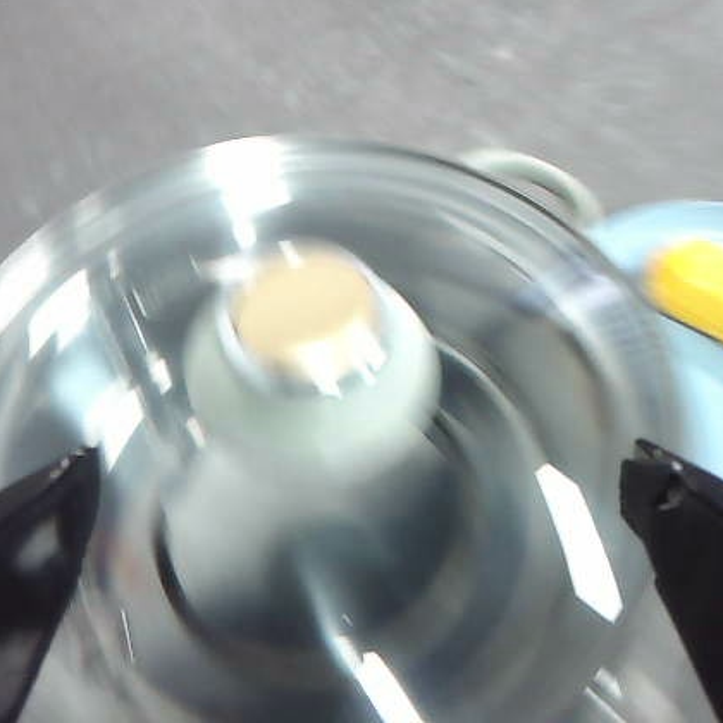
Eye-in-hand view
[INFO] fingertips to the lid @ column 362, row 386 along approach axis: 9 cm.
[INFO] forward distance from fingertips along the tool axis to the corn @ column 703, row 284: 27 cm.
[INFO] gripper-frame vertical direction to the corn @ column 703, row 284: Down.
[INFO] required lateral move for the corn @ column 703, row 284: Right.
